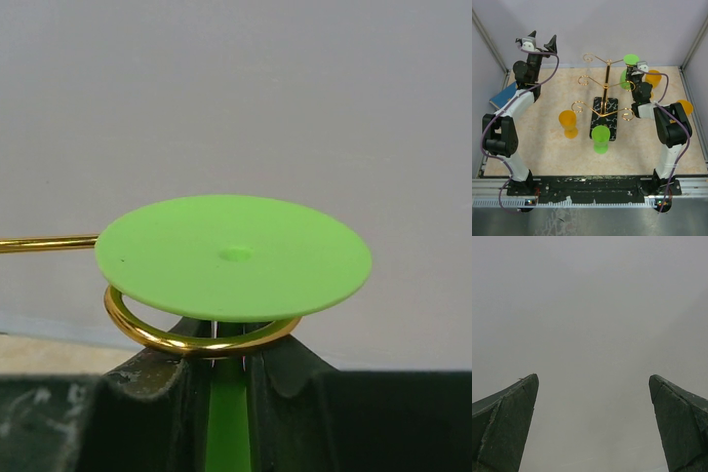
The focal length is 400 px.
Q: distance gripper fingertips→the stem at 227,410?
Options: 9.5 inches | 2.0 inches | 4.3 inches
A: 2.0 inches
